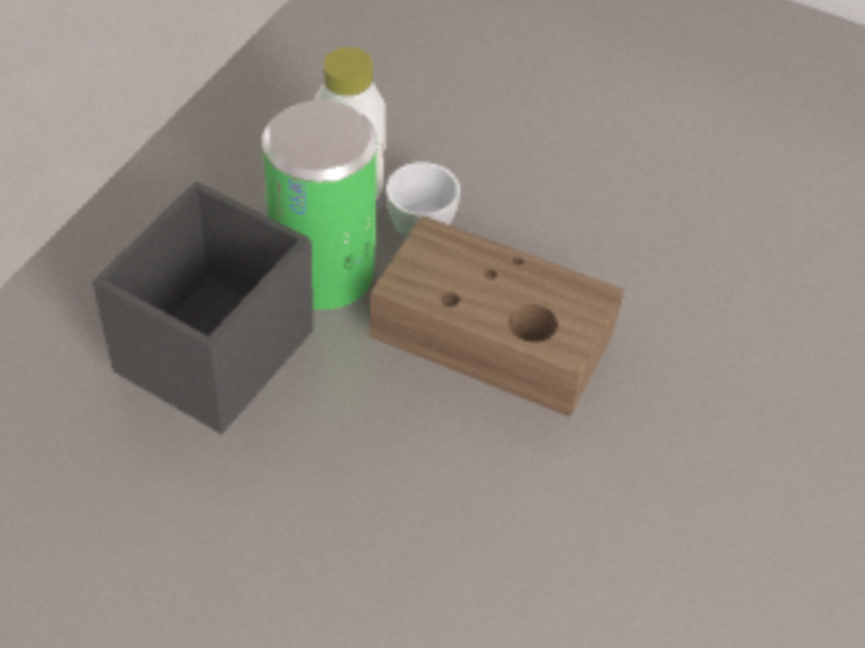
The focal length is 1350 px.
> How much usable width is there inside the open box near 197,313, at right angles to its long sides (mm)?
74
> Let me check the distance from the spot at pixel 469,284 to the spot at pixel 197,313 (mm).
172
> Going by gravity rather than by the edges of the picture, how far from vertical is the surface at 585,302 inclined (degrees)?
90
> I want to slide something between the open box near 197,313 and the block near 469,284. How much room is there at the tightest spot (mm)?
35
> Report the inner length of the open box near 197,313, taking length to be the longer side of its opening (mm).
86
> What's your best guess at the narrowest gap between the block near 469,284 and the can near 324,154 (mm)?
16
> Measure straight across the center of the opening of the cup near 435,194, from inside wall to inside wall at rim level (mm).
43
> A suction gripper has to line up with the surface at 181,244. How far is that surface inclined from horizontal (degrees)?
90
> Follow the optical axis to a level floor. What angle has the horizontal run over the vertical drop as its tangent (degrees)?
39
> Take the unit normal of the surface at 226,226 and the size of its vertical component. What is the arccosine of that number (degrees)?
90
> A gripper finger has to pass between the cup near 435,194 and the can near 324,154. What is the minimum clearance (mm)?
22
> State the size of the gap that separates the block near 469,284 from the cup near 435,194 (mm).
9
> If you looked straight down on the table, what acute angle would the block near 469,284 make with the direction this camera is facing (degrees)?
68
